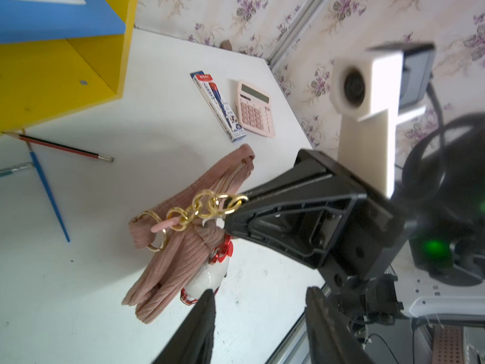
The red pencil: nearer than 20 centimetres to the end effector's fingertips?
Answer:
no
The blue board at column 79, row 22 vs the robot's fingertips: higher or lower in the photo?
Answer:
higher
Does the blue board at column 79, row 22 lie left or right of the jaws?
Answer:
left
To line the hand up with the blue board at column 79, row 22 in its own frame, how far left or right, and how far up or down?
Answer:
left by 22 centimetres, up by 14 centimetres
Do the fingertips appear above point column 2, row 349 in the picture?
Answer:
yes
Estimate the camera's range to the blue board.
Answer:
24 centimetres
